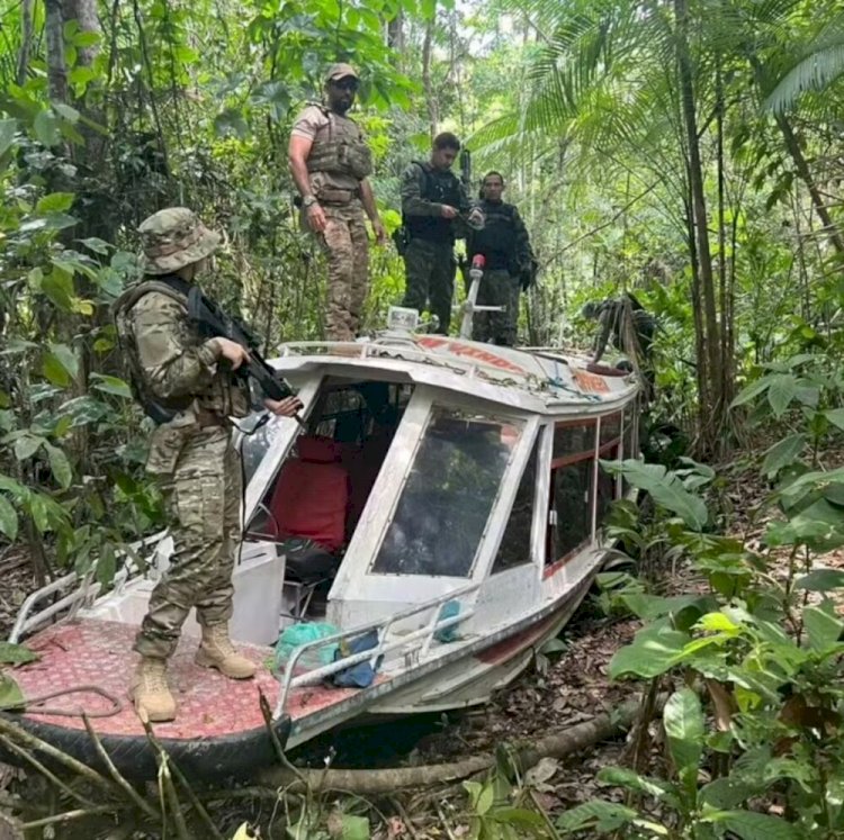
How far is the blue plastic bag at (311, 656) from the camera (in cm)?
379.1
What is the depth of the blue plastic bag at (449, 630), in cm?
415.2
